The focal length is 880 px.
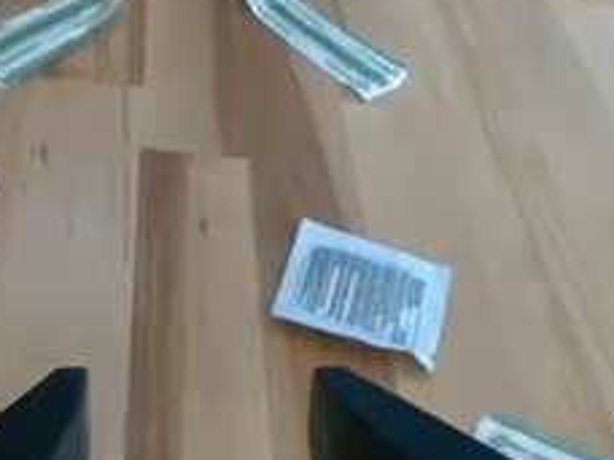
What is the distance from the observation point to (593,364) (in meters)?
0.326

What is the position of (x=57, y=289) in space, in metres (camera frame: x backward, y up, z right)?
(-0.286, -0.020, -0.084)

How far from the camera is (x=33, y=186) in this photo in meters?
0.318

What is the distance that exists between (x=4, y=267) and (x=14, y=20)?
153mm

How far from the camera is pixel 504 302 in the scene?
33.7 cm

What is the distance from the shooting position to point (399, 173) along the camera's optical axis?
0.377 m

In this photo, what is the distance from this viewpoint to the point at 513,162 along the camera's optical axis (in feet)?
1.317

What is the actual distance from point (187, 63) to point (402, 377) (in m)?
0.181

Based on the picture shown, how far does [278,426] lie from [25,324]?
0.286 feet

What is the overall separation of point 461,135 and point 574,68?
3.88 inches

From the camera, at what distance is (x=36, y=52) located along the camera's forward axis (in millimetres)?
375

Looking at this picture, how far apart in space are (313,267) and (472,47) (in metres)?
0.194

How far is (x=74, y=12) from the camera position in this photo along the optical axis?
404mm

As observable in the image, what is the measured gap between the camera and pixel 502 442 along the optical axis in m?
0.290

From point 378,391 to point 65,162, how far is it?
0.836 feet

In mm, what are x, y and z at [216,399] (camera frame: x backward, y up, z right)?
(-272, -53, -29)

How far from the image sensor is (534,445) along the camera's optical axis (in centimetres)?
29.3

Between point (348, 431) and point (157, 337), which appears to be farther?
point (157, 337)

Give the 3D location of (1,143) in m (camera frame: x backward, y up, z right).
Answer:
(-0.330, 0.034, -0.120)
